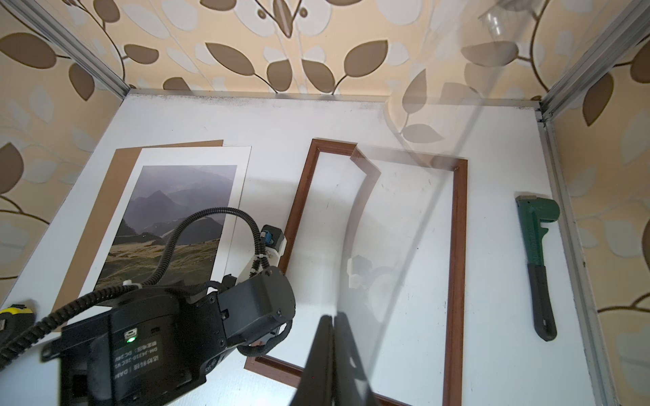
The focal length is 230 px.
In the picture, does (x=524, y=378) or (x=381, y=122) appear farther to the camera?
(x=381, y=122)

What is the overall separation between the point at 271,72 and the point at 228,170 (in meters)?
0.261

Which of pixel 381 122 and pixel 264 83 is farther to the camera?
pixel 264 83

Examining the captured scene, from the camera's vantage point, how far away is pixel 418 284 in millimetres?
404

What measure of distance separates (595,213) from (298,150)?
0.597 metres

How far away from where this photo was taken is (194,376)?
0.191m

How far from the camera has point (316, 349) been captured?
0.243ft

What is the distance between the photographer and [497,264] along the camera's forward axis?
15.75 inches

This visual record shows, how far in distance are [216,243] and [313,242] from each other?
209 mm

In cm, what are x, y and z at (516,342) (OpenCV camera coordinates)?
(28.7, 21.4, 35.6)

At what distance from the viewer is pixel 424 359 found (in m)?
0.363

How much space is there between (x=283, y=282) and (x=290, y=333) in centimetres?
20.1

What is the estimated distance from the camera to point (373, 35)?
46.7 centimetres

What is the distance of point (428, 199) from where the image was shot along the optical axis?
45.9 centimetres

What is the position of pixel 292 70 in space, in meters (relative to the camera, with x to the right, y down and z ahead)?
(-0.102, -0.300, 0.570)

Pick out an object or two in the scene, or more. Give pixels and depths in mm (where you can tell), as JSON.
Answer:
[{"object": "green wrench", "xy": [538, 246], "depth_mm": 388}, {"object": "clear sheet", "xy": [405, 228]}]

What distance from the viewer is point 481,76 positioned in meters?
0.500

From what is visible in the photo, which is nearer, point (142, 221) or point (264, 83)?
point (142, 221)
